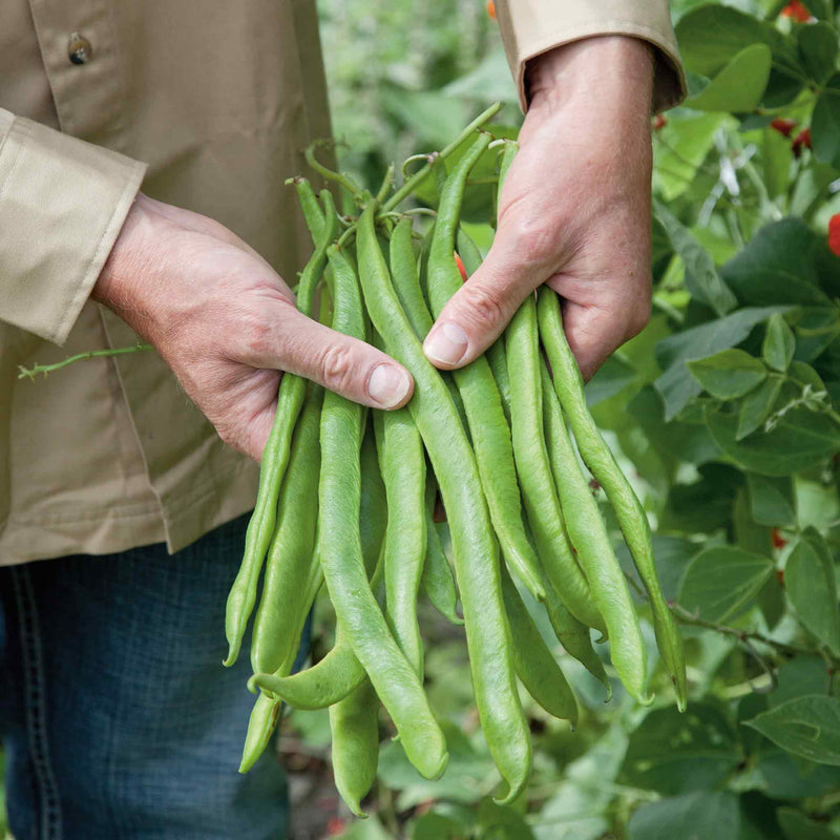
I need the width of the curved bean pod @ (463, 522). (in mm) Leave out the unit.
16
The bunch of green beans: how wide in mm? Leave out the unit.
166
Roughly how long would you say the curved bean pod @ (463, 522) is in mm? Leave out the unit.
256
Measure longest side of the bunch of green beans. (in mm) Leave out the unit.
278
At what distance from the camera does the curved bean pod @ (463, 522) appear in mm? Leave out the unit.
681
